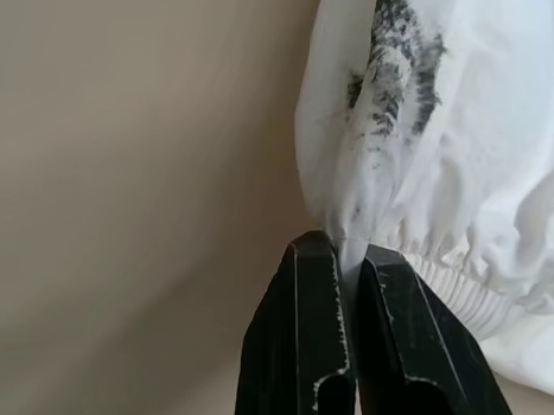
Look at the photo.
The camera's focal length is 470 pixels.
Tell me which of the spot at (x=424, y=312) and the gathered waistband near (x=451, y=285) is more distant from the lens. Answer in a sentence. Depth comparison of the spot at (x=424, y=312) and the gathered waistband near (x=451, y=285): the farther is the gathered waistband near (x=451, y=285).
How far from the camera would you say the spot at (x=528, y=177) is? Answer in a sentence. The range from the camera to the spot at (x=528, y=177) is 12.3 cm.
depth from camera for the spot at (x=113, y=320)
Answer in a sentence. The scene depth at the spot at (x=113, y=320) is 11.2 cm.
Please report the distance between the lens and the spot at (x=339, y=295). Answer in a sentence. The spot at (x=339, y=295) has a depth from the camera of 6.9 cm.
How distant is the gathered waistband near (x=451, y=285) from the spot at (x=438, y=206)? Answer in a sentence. From the spot at (x=438, y=206) to the gathered waistband near (x=451, y=285) it is 2.2 cm.
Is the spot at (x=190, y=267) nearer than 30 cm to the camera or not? Yes.
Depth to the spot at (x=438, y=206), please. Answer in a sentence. Seen from the camera, the spot at (x=438, y=206) lies at a depth of 10.7 cm.
